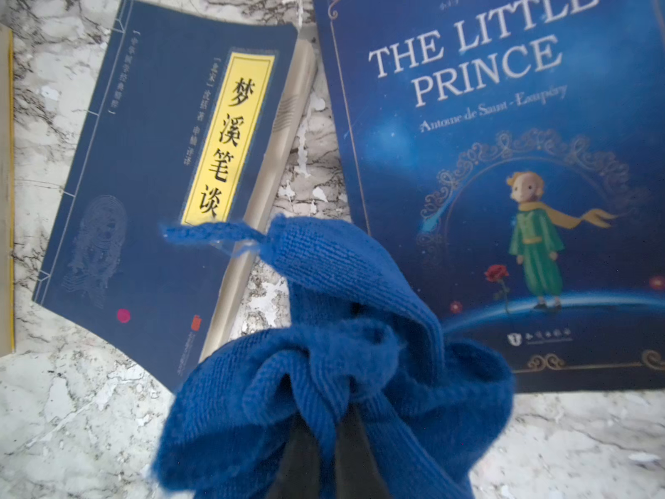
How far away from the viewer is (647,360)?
129 mm

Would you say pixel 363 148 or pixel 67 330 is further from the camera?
pixel 67 330

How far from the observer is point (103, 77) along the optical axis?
0.168 metres

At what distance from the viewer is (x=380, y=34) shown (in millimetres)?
143

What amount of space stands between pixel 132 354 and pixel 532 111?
9.63 inches

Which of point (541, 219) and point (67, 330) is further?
point (67, 330)

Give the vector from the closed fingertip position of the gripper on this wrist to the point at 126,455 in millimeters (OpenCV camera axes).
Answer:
(-128, 73, 77)

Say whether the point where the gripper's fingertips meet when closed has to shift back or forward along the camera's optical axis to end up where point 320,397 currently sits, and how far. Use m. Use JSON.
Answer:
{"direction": "back", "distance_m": 0.023}

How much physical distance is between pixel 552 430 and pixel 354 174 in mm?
155

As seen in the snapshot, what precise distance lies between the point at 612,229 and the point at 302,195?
144mm

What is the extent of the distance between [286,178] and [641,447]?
21.5cm

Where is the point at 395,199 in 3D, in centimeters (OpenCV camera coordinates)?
(3.1, -2.4, 14.4)

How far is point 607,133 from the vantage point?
12.8cm

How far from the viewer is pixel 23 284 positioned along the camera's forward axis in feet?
0.582

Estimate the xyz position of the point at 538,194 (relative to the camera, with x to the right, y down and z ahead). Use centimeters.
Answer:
(9.4, -2.4, 13.3)

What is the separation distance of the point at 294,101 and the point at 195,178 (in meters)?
0.069

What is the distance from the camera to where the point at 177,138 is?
0.160 m

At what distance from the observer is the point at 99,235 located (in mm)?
166

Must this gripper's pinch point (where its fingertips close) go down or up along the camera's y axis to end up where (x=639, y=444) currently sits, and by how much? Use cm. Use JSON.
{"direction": "down", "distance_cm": 3.7}

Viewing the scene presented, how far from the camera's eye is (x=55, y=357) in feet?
0.578

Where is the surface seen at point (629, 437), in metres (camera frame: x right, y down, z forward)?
(0.142, 0.084, 0.142)

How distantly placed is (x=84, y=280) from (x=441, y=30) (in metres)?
0.240

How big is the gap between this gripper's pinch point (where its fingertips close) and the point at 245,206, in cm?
10.2

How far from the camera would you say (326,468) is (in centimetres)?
6.5
